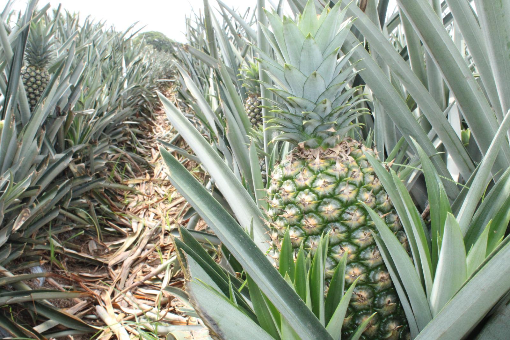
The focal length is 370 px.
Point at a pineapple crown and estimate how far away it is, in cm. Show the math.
Position in the image: (40, 45)
Edge pixels: (38, 67), (42, 19)
Apparent size = sqrt((42 - 38)^2 + (67 - 19)^2) = 48 px
Actual size: about 16.5 cm
Depth = focal length * actual size / apparent size = 370 * 16.5 / 48 = 127.2 cm
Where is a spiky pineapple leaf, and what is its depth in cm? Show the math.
Position in the image: (245, 251)
Edge pixels: (159, 150), (325, 338)
Apparent size = sqrt((325 - 159)^2 + (338 - 150)^2) = 251 px
Actual size: about 28.9 cm
Depth = focal length * actual size / apparent size = 370 * 28.9 / 251 = 42.6 cm
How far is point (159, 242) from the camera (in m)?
1.114
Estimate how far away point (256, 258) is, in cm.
42.7
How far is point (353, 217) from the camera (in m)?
0.499
